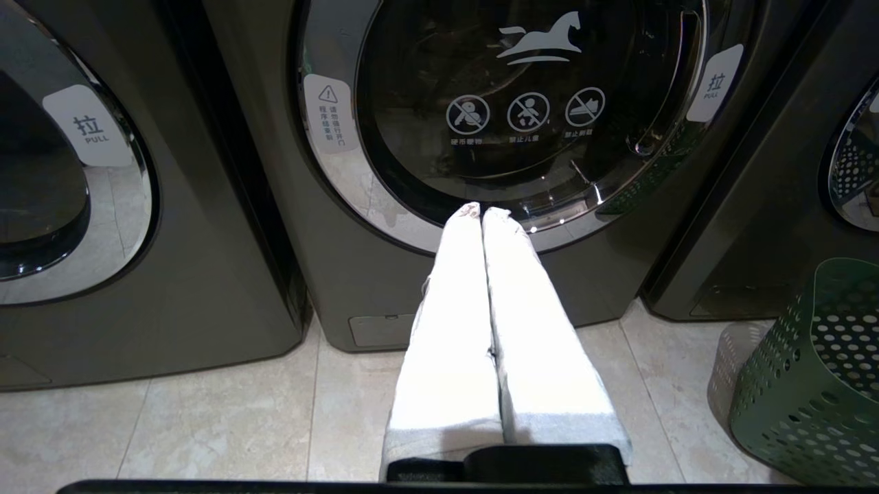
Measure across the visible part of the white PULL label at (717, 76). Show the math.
Real size ≈ 9.2 cm
Edge pixels: (700, 121), (729, 48)
Size in the image = √((729 − 700)² + (121 − 48)²) = 79 px
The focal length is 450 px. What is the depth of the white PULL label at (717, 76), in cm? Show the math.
Distance = focal length × real size ÷ size in the image = 450 × 9.2 ÷ 79 = 52.4 cm
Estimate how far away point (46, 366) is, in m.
0.820
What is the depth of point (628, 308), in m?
1.030
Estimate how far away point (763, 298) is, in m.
0.933
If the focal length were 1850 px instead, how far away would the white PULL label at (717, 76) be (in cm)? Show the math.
Distance = focal length × real size ÷ size in the image = 1850 × 9.2 ÷ 79 = 215.4 cm
